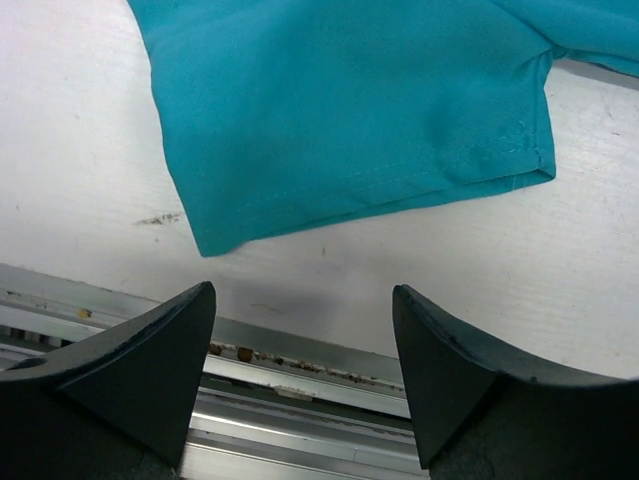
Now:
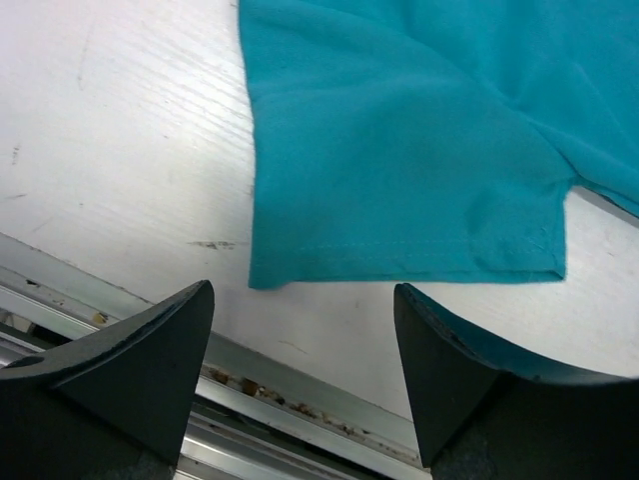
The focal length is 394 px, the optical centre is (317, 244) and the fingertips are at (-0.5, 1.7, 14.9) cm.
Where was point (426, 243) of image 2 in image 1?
[385, 168]
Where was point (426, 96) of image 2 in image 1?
out of view
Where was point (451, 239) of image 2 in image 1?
[414, 158]
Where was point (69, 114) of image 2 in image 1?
out of view
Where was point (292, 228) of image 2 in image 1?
[229, 185]
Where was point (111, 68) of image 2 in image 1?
out of view
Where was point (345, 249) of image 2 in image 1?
[295, 195]
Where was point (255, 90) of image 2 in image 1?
[149, 40]
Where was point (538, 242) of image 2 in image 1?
[516, 140]
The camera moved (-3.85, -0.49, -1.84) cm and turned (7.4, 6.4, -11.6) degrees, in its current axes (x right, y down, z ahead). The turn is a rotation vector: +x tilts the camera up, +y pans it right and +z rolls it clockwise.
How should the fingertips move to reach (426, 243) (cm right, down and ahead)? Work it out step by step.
Same point in image 1: (385, 168)
Lens distortion: small
Without the rotation = (385, 168) rotated by (-7.4, -6.4, 11.6) degrees = (348, 231)
Shift in x = 348 - 426 = -78 px
Pixels from centre = 348 - 317 = 31 px
Depth = (focal length * move right - pixels from centre * move ahead) / shift = (394 * (-3.85) - 31 * (-1.84)) / (-78) = (-1516.9 - (-57.04)) / (-78) = -1459.86 / (-78) = 18.7 cm
Right of the camera = (x - centre x) * depth / focal length = (426 - 317) * 18.7 / 394 = 5.2 cm
Down from the camera = (y - centre y) * depth / focal length = (243 - 244) * 18.7 / 394 = 0.0 cm
From the fingertips = (right, down, depth) - fingertips = (5.2, 0.0, 18.7) - (-0.5, 1.7, 14.9) = (5.7, -1.7, 3.8) cm
If I closed now, would that point be between the fingertips? no
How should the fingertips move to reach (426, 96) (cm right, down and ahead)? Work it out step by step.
Same point in image 1: out of view, so can't triangulate
Depth by eye ~ 17.1 cm
Right of the camera = (x - centre x) * depth / focal length = (426 - 317) * 17.1 / 394 = 4.7 cm
Down from the camera = (y - centre y) * depth / focal length = (96 - 244) * 17.1 / 394 = -6.4 cm
From the fingertips = (right, down, depth) - fingertips = (4.7, -6.4, 17.1) - (-0.5, 1.7, 14.9) = (5.2, -8.1, 2.2) cm
If I closed now, would that point be between the fingertips? no
